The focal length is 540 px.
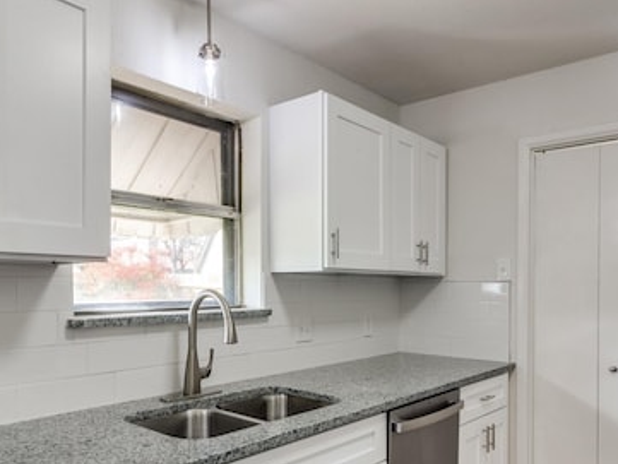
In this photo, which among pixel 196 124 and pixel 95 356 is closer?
pixel 95 356

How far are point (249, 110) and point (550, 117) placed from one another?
5.15 ft

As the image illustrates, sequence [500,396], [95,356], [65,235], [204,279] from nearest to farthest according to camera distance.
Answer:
[65,235] → [95,356] → [204,279] → [500,396]

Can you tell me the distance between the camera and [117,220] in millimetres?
1964

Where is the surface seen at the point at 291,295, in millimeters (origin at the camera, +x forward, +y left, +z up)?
(2524, 85, -303)

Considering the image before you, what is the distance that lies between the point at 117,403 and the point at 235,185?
1.10 meters

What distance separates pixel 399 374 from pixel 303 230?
0.80 m

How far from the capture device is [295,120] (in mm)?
2388

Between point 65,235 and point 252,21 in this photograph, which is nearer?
point 65,235

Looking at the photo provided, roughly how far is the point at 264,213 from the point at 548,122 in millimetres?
1569

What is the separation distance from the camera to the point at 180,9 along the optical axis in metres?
2.12

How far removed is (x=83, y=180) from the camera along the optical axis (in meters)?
1.44

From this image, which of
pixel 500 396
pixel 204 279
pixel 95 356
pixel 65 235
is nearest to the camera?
pixel 65 235

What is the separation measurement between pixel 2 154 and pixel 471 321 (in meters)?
2.48

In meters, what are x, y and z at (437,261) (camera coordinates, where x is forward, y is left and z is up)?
(3.02, -0.70, -0.17)

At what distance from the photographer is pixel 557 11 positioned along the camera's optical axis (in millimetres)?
2331

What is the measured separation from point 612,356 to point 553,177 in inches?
36.6

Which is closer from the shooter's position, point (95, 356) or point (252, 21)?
point (95, 356)

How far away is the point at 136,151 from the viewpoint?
205cm

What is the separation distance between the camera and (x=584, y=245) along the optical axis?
2761 millimetres

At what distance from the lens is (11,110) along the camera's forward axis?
1295 millimetres

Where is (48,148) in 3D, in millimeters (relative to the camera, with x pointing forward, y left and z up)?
(1365, 668, 212)

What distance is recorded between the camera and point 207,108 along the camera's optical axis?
2.31m
